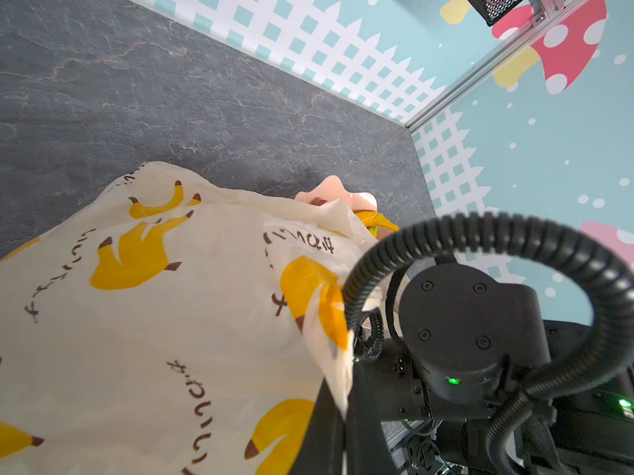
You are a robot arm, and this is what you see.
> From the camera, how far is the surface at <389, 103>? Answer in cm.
79.2 centimeters
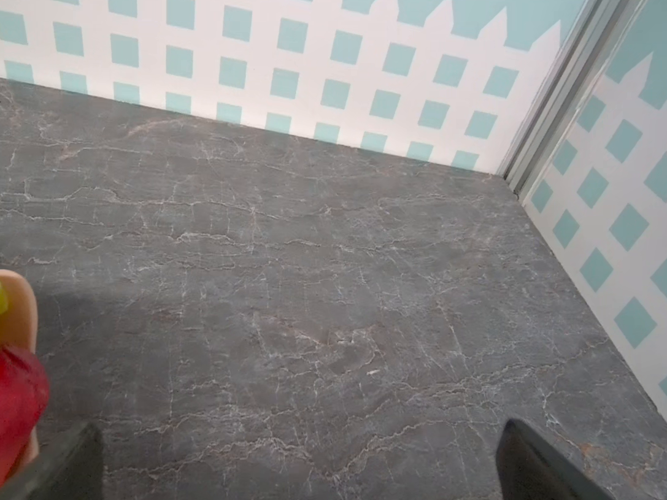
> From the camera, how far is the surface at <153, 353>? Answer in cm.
22.6 centimeters
